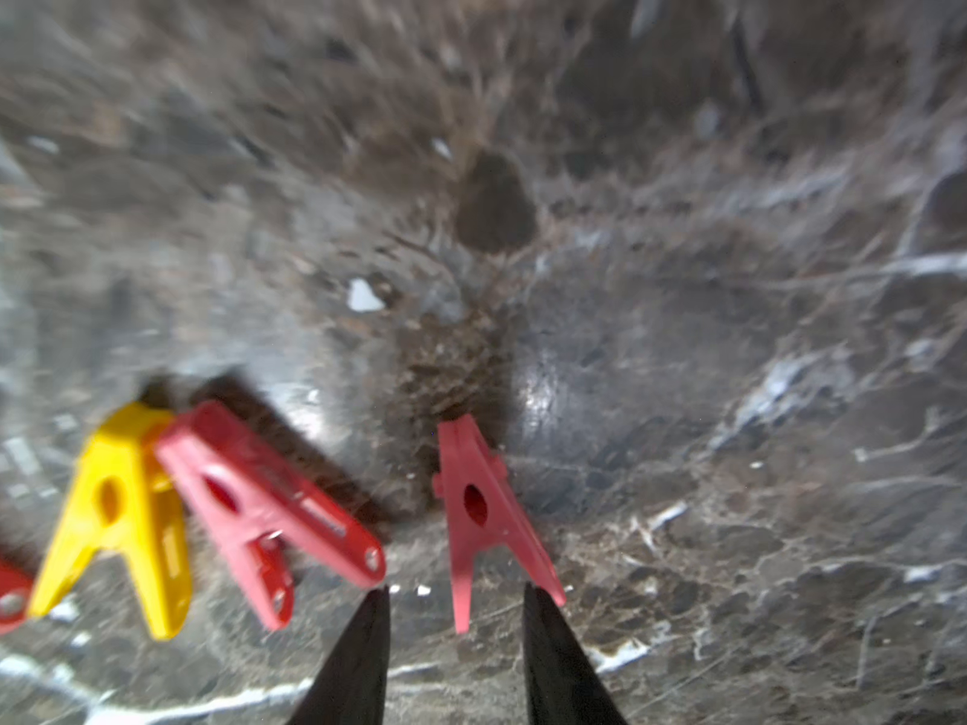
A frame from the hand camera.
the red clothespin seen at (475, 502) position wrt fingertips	0.5 centimeters right, 2.2 centimeters up and 0.8 centimeters forward
